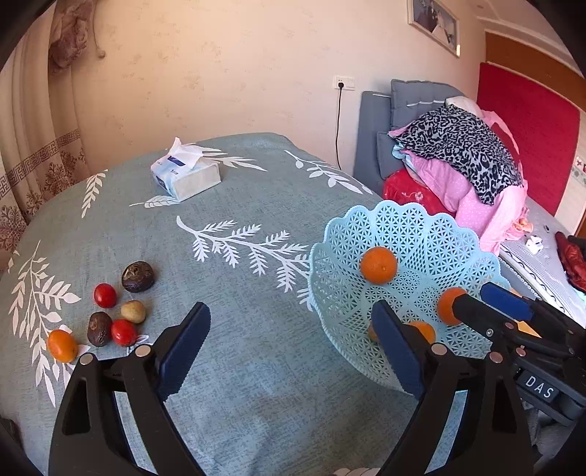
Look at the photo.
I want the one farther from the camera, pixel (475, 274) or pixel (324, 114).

Pixel (324, 114)

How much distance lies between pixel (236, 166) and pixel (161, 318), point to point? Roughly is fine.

About 34 cm

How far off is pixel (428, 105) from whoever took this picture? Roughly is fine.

About 122 cm

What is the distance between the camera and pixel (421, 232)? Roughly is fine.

About 24 cm

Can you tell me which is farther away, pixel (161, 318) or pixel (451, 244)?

Pixel (451, 244)

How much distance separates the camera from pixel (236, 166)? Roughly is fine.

About 44 cm

